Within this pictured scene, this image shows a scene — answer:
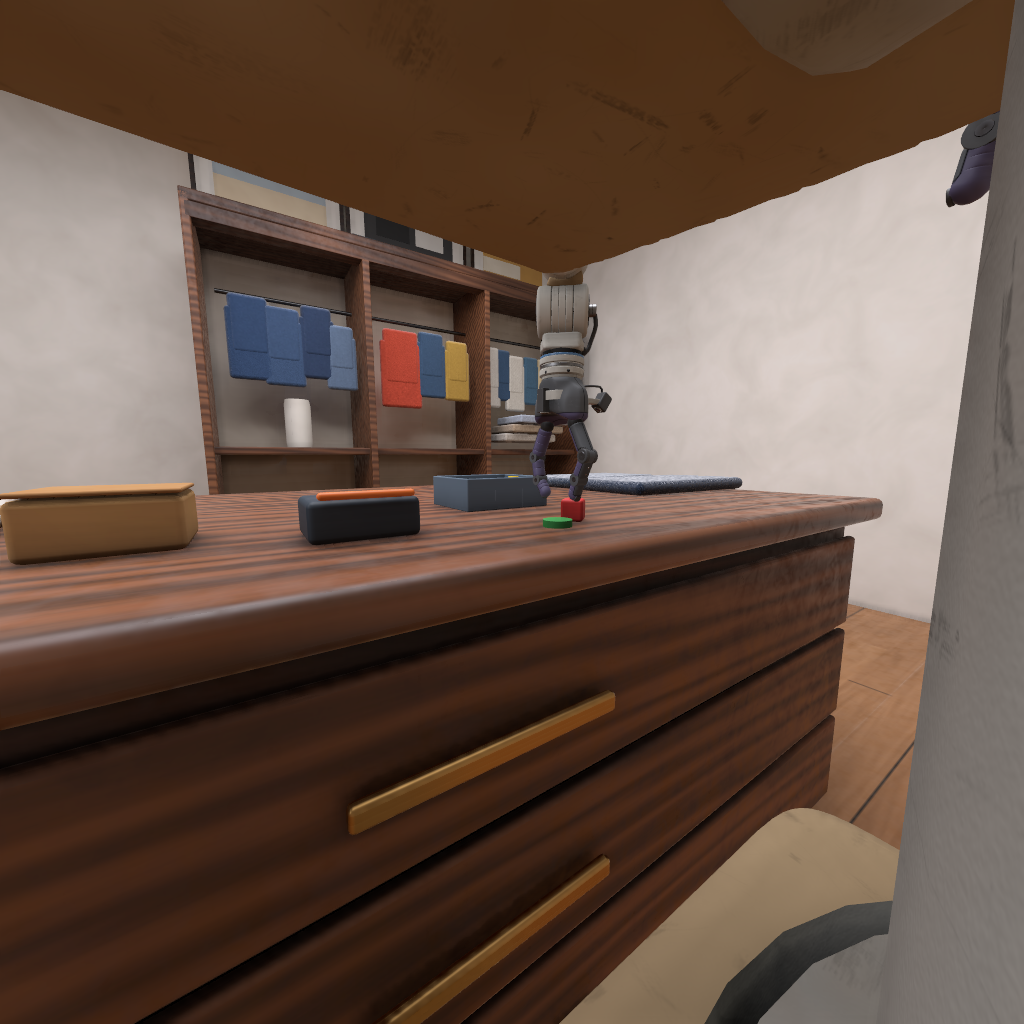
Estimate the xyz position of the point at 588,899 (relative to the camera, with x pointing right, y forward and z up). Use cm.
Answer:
(10.1, 53.5, -51.4)

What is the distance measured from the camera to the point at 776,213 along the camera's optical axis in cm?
270.2

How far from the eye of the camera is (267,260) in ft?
10.168

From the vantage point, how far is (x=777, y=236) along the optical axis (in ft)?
8.881

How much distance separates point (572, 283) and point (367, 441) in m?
2.942

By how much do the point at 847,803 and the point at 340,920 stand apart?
133.5cm

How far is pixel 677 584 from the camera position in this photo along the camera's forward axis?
1.905ft

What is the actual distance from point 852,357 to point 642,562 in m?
2.883

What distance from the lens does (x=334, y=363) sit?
3020 millimetres

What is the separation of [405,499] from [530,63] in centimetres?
44.1

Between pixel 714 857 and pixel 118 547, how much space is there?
1001mm

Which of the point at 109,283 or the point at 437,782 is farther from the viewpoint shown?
the point at 109,283

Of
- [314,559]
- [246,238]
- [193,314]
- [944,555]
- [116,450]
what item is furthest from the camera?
[116,450]

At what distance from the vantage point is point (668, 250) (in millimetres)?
3387

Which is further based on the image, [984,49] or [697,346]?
[697,346]

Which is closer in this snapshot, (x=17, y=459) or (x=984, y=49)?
(x=984, y=49)

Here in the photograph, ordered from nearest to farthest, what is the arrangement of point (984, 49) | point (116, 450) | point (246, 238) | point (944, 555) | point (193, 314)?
point (944, 555), point (984, 49), point (193, 314), point (246, 238), point (116, 450)

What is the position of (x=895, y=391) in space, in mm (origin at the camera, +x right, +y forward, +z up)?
(2164, 2276, 680)

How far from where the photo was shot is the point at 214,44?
83 millimetres

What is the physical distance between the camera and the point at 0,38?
8.2 cm

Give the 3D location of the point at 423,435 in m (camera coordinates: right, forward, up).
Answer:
(-0.868, 3.957, 0.750)

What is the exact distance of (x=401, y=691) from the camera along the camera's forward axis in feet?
1.175

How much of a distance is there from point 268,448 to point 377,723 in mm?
2938
